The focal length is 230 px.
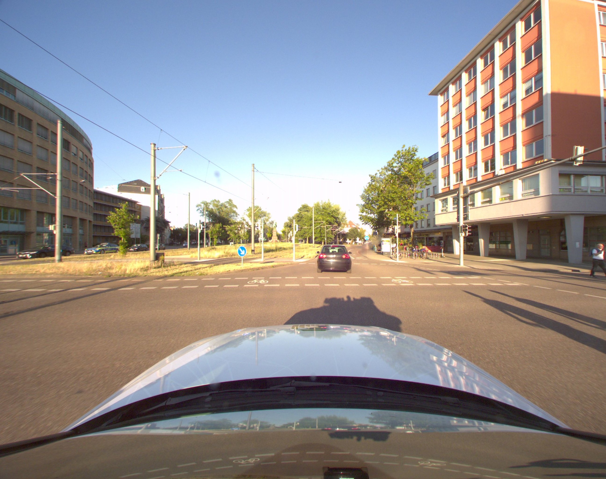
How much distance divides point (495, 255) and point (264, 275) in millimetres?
29604

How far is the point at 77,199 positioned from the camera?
46.5 m

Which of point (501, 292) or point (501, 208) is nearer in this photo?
point (501, 292)

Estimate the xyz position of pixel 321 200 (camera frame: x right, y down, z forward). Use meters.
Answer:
(4.96, -12.78, 78.80)

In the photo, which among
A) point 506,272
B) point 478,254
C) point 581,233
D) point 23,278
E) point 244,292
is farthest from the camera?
point 478,254

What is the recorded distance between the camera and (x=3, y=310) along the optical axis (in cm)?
513

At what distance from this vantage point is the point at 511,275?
11.3 meters

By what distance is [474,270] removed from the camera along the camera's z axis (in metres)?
14.0

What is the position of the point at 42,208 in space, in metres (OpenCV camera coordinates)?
(-43.65, -4.80, 37.35)

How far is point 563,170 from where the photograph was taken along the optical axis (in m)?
18.0

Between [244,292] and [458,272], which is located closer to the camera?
[244,292]

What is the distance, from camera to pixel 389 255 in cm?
2832

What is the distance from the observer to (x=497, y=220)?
25.4 metres

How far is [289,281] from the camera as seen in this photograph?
859 centimetres

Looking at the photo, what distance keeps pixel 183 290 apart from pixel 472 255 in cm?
3127

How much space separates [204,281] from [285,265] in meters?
6.73

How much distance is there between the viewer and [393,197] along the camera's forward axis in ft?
92.8

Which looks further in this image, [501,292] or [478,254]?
[478,254]

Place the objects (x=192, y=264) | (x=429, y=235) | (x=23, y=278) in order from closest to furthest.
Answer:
(x=23, y=278) → (x=192, y=264) → (x=429, y=235)

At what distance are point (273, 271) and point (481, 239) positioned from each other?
27.3 m

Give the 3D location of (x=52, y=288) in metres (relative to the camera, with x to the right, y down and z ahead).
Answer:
(-8.62, 1.67, 7.66)

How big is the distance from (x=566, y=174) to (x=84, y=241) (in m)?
78.2

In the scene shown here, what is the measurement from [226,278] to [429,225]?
44.0 meters
